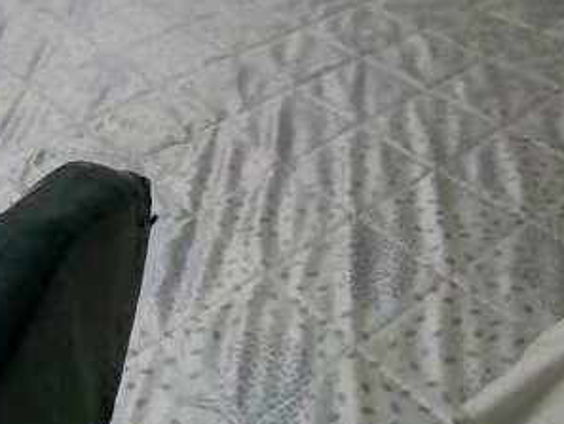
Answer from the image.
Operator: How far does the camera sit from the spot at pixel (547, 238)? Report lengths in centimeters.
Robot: It's roughly 60.6 centimeters from the lens.
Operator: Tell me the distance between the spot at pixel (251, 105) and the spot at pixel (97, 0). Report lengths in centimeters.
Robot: Around 31.5 centimeters, point to point.
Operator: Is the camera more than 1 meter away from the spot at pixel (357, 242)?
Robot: No.
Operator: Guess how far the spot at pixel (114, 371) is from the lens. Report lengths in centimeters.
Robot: I'd say 9.6 centimeters.
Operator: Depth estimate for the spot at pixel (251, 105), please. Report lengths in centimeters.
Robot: I'd estimate 76.7 centimeters.
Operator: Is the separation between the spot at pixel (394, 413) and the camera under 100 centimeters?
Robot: Yes.
